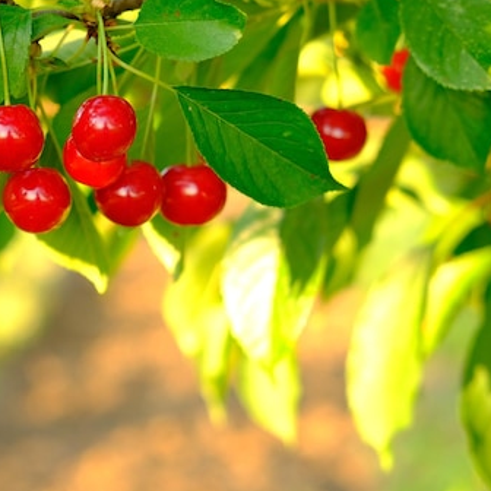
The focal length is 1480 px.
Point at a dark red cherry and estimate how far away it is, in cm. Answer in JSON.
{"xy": [37, 199], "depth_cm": 43.0}
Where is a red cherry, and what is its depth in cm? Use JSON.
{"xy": [9, 138], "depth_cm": 41.1}
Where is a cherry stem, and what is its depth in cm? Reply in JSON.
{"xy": [2, 50], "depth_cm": 40.6}
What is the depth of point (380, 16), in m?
0.486
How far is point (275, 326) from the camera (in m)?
0.525
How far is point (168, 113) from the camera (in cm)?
51.0
